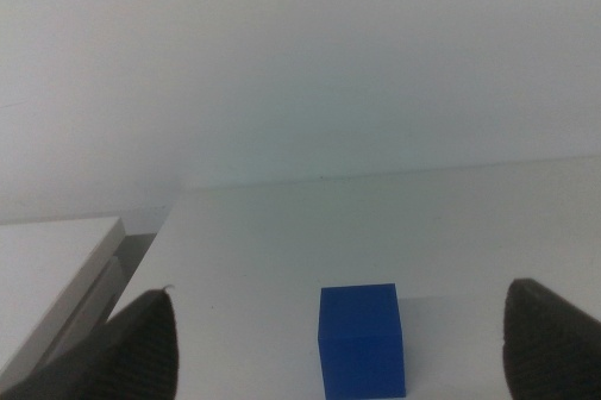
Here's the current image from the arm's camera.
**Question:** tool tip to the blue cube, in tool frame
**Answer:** Shift 1.9 cm to the right, 12.2 cm down and 15.8 cm forward.

